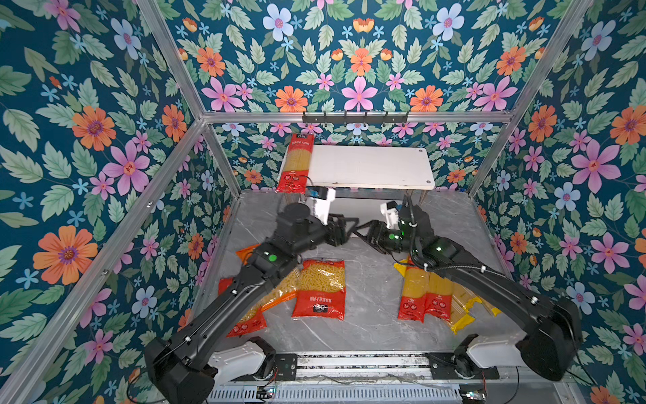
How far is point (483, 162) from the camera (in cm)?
112.5
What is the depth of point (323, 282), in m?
0.89
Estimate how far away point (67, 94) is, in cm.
51.4
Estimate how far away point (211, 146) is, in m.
1.03
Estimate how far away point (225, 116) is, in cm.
94.6
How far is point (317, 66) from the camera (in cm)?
82.1
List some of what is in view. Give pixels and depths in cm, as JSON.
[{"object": "aluminium base rail", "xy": [334, 366], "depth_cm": 77.0}, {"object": "black hook rail", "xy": [325, 120], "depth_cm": 93.8}]
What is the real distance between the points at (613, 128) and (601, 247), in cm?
30.7
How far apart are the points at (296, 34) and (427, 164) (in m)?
0.57
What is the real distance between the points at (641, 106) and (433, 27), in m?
0.54
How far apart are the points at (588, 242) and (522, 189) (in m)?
0.30
